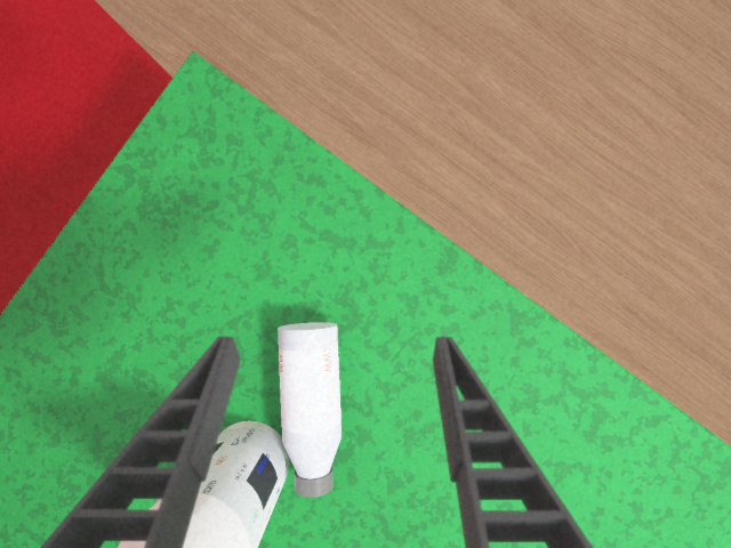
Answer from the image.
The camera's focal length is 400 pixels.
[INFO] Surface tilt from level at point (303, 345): 1 deg
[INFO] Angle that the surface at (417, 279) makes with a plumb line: 90 deg
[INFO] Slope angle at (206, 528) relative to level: 62 deg
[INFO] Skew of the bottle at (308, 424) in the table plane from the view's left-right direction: 88 deg
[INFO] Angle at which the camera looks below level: 89 deg
